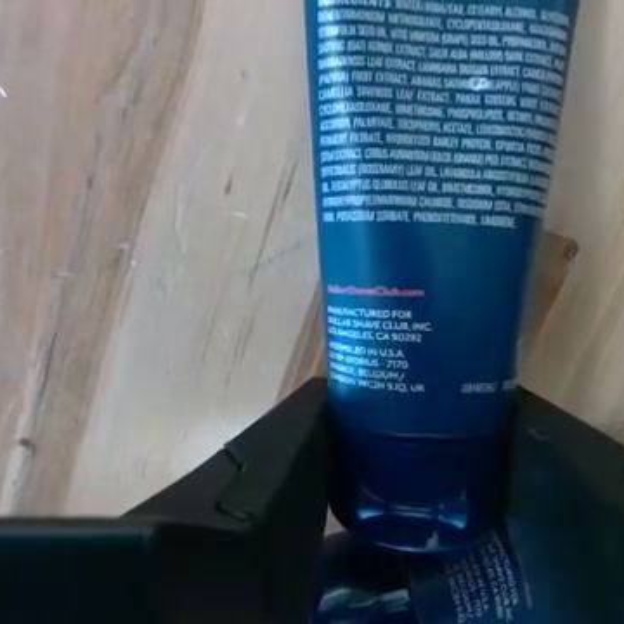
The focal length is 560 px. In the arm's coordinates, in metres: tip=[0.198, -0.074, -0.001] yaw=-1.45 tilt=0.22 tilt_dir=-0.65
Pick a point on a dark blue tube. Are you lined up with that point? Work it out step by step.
Dark blue tube: pixel (434, 174)
Spot straight below the gripper: (410, 415)
Offset right in the image ≈ -0.003 m
Offset up in the image ≈ 0.044 m
Image right, in the arm's axes = (cos(yaw), sin(yaw)) = (cos(-1.45), sin(-1.45)) = (0.121, -0.993)
Image up, in the arm's axes = (-sin(yaw), cos(yaw)) = (0.993, 0.121)
Move = offset right × image right + offset up × image up = -0.003 × (0.121, -0.993) + 0.044 × (0.993, 0.121) = (0.043, 0.008) m
New position = tip + move = (0.198, -0.074) + (0.043, 0.008) = (0.241, -0.066) m
Length of the move = √(0.043² + 0.008²) = 0.044 m
Lined up (within 0.02 m)? 0.044 ≥ 0.02, so no
